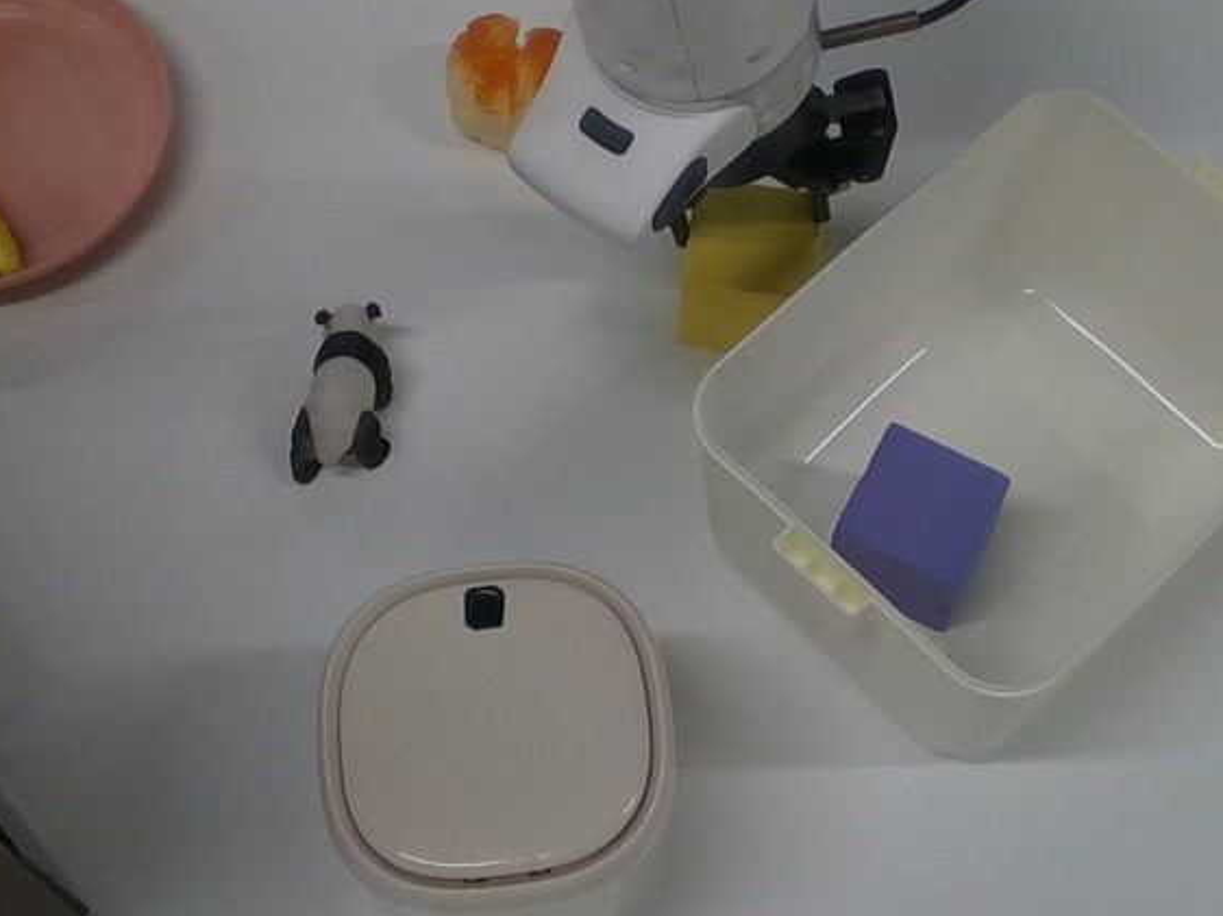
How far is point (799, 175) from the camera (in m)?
0.845
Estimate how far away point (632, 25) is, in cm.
64.2
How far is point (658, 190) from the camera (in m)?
0.709
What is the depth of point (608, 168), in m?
0.713
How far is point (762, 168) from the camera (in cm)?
78.5
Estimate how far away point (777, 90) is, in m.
0.713
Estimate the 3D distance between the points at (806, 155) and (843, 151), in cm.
2.3
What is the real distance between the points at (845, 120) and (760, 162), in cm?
6.6
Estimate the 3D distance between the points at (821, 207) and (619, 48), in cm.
24.0
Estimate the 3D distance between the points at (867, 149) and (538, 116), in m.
0.178
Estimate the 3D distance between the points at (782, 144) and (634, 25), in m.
0.147
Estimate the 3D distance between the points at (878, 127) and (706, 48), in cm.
17.4
